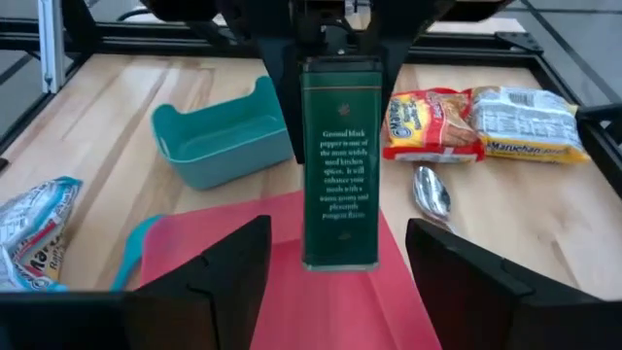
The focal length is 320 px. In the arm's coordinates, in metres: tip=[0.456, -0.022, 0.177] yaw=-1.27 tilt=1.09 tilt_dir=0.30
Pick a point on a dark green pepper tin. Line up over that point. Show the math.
Dark green pepper tin: at (339, 160)
Going straight down, the gripper lands at: (337, 260)
Error right in the picture ≈ 0.000 m
Error up in the picture ≈ 0.026 m
Picture right, in the arm's axes = (cos(yaw), sin(yaw)) = (cos(-1.27), sin(-1.27)) = (0.296, -0.955)
Picture up, in the arm's axes = (-sin(yaw), cos(yaw)) = (0.955, 0.296)
Move = error right · picture right + error up · picture up = 0.000 · (0.296, -0.955) + 0.026 · (0.955, 0.296) = (0.025, 0.008) m
Target = tip + move = (0.456, -0.022) + (0.025, 0.008) = (0.481, -0.014) m
Distance to move = √(0.025² + 0.008²) = 0.026 m
Lined up before the move (within 0.02 m)? 0.026 ≥ 0.02, so no
